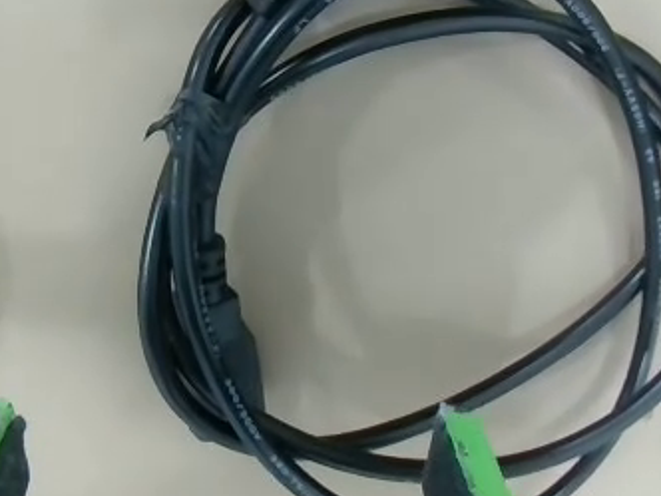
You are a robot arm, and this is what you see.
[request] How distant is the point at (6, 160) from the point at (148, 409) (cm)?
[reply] Roughly 8.7 cm.
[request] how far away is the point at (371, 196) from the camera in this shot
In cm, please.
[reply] Roughly 19.7 cm.
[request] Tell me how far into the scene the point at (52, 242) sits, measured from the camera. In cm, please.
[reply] Roughly 19.7 cm.
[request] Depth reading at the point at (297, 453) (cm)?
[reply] Roughly 18.8 cm.
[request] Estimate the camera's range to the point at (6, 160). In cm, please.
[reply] Roughly 18.9 cm.
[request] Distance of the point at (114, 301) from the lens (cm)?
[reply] Roughly 20.4 cm.
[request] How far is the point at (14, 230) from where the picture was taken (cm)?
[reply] Roughly 19.5 cm.
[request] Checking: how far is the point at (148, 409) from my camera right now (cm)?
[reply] Roughly 21.7 cm.
